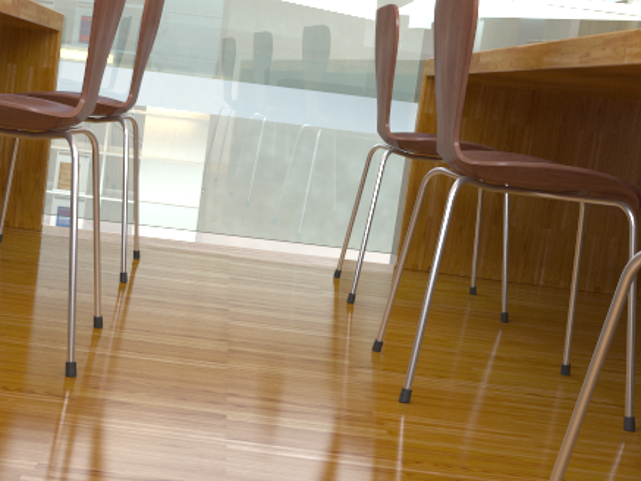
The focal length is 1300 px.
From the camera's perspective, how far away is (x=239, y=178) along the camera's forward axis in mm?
3806

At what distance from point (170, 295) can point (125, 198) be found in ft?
0.86

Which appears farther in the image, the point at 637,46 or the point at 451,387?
the point at 451,387

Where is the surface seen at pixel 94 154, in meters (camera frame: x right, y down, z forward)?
(-0.40, -0.15, 2.27)

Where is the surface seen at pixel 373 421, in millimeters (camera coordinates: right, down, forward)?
(78, 270, 1950)

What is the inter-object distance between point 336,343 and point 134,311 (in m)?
0.41

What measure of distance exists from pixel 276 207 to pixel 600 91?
996 mm

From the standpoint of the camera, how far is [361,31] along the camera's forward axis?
381cm

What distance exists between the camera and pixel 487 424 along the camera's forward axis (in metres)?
2.04

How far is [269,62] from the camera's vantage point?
3.78 meters

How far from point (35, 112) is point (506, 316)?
1.49 m

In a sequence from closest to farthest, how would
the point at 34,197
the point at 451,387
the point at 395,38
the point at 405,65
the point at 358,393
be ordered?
1. the point at 358,393
2. the point at 451,387
3. the point at 395,38
4. the point at 34,197
5. the point at 405,65

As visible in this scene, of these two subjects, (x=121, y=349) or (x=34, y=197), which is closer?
(x=121, y=349)

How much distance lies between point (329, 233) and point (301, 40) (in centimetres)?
57

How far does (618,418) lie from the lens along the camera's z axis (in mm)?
2216

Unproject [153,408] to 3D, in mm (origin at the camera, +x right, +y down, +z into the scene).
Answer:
(-238, 240, 1836)

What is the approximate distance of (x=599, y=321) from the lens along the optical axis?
3.32 meters

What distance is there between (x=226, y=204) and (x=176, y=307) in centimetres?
115

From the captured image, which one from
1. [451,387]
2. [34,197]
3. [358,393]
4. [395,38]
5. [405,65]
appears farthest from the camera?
[405,65]

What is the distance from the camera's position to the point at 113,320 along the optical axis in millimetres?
2450

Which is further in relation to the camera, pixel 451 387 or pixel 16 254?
pixel 16 254

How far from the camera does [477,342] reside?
277 centimetres

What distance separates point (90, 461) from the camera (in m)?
1.54
